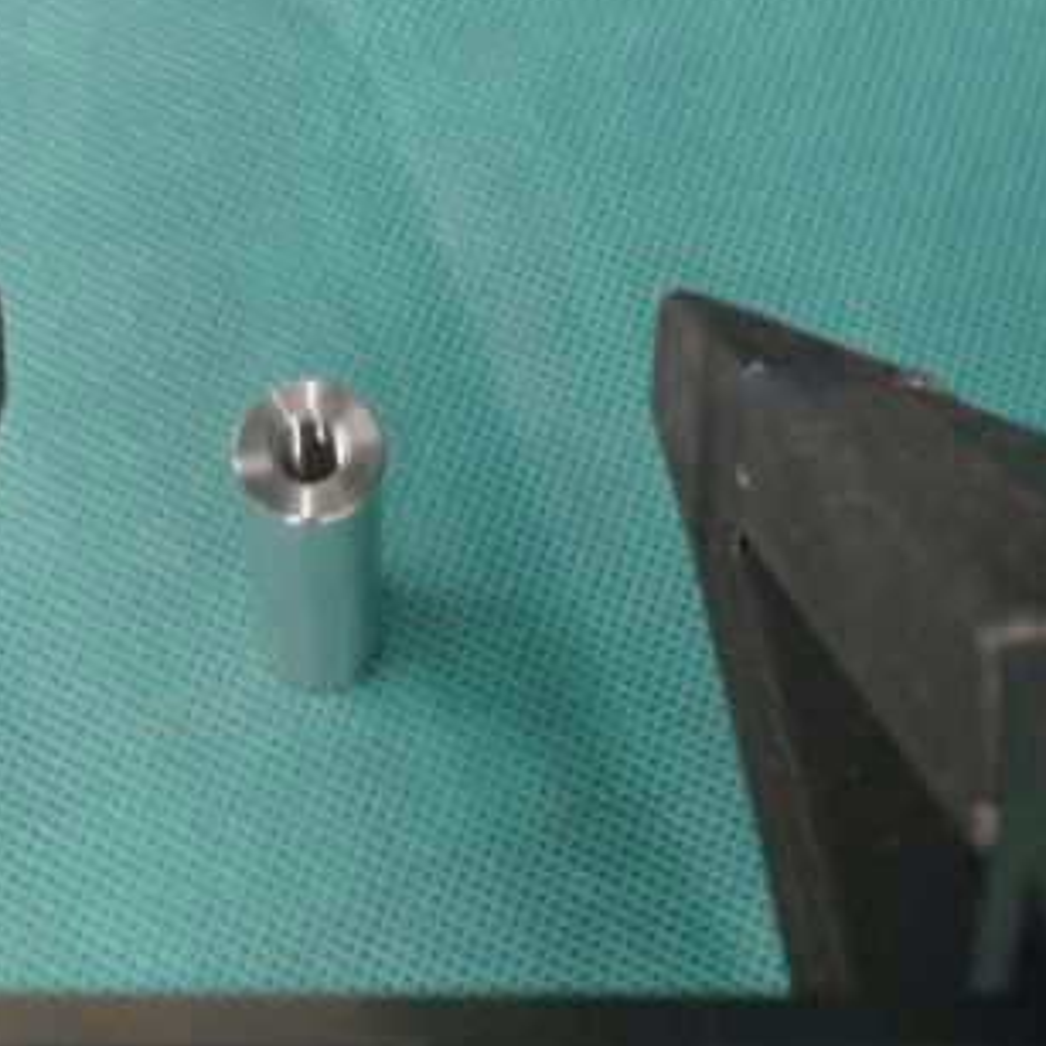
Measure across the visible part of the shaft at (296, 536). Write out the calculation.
Real size ~ 1.1 cm
Edge pixels: (247, 536), (379, 536)
Size in pixels = 379 - 247 = 132 px
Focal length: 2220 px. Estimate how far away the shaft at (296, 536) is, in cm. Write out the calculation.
Depth = focal length * real size / size in pixels = 2220 * 1.1 / 132 = 18.5 cm
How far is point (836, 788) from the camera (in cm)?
12.2
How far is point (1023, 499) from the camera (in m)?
0.11
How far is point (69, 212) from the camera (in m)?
0.23
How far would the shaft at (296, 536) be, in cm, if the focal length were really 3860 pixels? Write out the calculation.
Depth = focal length * real size / size in pixels = 3860 * 1.1 / 132 = 32.2 cm
